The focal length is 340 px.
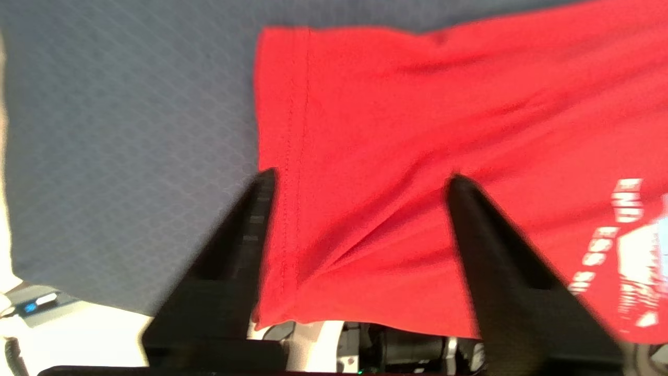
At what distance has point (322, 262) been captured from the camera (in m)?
0.192

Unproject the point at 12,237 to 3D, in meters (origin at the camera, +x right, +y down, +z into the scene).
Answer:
(-0.207, 0.028, 0.215)

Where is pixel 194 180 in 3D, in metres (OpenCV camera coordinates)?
(-0.076, -0.007, 0.184)

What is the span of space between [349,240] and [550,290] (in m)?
0.120

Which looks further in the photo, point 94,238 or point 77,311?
point 77,311

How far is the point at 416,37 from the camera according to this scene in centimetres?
17.1

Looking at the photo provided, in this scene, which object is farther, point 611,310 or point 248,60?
point 611,310

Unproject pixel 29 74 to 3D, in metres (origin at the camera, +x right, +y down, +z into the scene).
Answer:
(-0.154, -0.061, 0.169)

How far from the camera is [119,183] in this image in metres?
0.184

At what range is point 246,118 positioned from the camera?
0.577ft

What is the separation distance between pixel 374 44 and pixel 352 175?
0.068 m

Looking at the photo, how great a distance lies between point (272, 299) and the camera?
0.664 ft

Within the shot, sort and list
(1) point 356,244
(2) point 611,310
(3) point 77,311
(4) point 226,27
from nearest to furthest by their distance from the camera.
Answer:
(4) point 226,27 → (1) point 356,244 → (2) point 611,310 → (3) point 77,311

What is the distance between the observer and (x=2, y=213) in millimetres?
210

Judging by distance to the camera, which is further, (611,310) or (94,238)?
(611,310)

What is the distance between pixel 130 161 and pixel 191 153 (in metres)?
0.033

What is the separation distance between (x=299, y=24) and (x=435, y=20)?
2.72 inches

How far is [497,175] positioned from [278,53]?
0.133m

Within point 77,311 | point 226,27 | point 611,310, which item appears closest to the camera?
point 226,27

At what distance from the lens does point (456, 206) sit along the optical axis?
11.5 cm

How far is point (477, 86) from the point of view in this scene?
0.180m

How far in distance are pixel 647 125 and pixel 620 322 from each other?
153 mm

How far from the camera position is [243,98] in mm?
173
